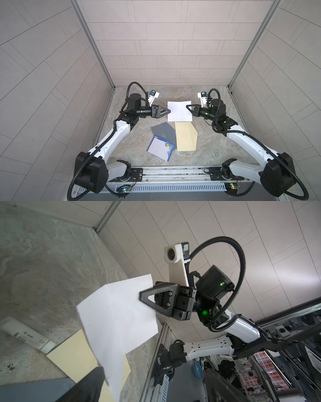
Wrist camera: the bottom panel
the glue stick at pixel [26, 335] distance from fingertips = 30.7 cm
